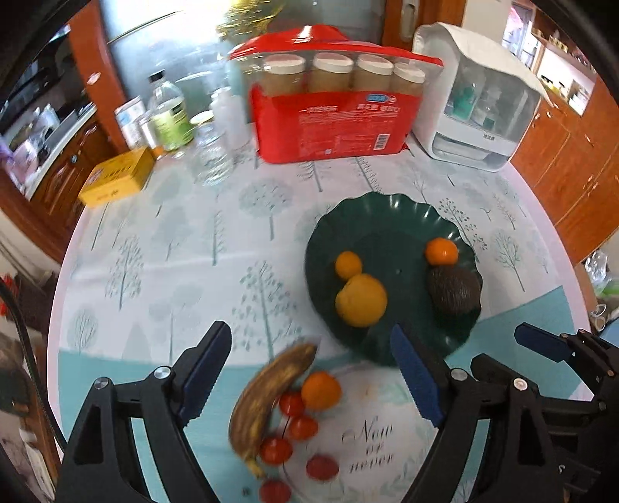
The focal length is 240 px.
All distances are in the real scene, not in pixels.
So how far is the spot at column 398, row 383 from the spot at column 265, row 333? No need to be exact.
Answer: 164 mm
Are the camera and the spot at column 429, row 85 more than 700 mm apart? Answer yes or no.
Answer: No
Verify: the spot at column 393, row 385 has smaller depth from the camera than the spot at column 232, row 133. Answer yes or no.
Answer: Yes
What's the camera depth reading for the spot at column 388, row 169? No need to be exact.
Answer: 396 mm
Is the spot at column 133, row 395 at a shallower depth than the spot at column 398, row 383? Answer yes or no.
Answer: Yes
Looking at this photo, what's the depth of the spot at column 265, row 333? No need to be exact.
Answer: 260 mm
